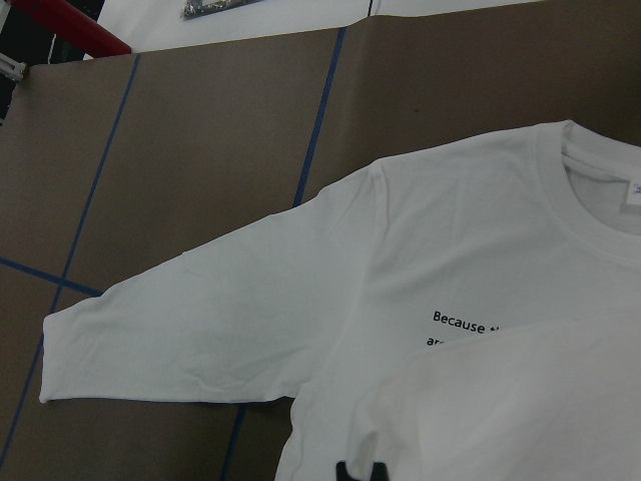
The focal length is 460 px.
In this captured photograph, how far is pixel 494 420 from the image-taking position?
276mm

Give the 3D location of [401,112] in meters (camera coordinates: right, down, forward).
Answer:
(0.085, -0.135, 0.496)

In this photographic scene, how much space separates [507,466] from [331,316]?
0.749ft

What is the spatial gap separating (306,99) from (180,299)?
0.964 feet

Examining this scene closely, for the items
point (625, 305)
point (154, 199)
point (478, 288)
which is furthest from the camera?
point (154, 199)

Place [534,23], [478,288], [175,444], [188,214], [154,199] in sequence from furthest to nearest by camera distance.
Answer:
[154,199], [188,214], [175,444], [534,23], [478,288]

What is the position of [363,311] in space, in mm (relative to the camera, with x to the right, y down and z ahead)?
(41, 71, 457)

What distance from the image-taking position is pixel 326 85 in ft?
1.834

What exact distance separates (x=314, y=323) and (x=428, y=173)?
19.0cm

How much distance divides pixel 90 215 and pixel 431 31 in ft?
1.853

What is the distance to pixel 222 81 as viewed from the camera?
65.4cm

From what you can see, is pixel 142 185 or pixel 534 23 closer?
pixel 534 23

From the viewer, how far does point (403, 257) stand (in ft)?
1.478

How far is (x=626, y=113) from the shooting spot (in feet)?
1.268

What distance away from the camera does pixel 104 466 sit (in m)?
0.576

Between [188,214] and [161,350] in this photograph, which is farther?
[188,214]

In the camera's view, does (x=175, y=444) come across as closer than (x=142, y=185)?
Yes

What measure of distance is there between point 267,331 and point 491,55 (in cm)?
36.6

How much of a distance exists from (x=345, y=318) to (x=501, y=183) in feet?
0.641

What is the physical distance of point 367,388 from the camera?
0.433 meters

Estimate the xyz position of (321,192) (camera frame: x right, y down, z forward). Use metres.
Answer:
(-0.001, -0.052, 0.519)

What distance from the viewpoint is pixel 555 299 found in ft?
1.234

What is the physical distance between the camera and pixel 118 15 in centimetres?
105.2
